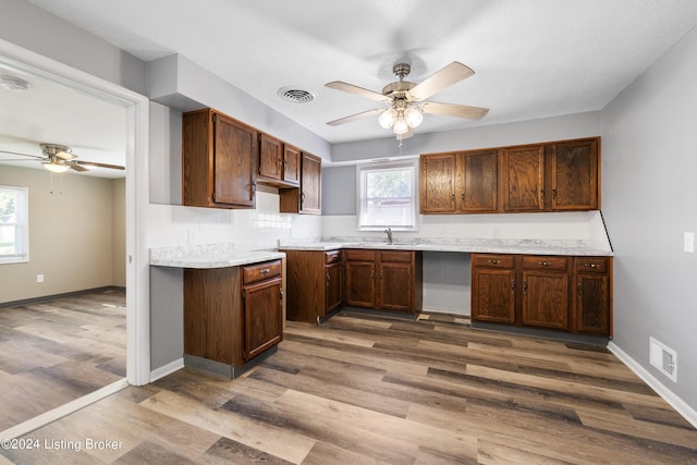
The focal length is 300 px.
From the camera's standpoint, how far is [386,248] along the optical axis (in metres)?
3.95

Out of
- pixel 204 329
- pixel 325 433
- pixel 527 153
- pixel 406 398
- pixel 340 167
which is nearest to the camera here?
pixel 325 433

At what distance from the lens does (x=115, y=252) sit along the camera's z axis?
6.11 m

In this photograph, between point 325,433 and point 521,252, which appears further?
point 521,252

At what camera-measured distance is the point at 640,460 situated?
153 cm

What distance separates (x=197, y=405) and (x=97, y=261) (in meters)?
5.58

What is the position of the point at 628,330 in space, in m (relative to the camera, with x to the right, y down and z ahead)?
(2.48, 0.87, 2.65)

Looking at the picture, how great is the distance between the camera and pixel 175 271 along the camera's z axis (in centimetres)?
251

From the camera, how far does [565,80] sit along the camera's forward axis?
2654 mm

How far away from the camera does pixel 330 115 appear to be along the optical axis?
138 inches

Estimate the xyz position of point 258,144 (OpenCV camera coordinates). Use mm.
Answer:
(-925, -908, 3088)

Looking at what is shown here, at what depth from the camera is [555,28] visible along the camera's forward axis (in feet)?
6.45

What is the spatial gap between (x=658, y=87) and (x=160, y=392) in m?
4.34

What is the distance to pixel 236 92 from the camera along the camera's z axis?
2.80 meters

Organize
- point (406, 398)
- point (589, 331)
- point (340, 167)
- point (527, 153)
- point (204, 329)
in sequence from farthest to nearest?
point (340, 167)
point (527, 153)
point (589, 331)
point (204, 329)
point (406, 398)

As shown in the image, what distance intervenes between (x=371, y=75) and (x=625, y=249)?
2.80 m

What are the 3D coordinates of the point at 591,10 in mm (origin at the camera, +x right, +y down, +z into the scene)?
(1456, -1329, 1793)

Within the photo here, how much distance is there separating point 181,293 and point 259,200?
4.75ft

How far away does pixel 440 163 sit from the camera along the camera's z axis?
4.05 meters

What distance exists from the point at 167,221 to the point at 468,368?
279cm

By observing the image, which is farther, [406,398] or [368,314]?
[368,314]

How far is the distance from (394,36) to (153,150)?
1.99 m

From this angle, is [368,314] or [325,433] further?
[368,314]
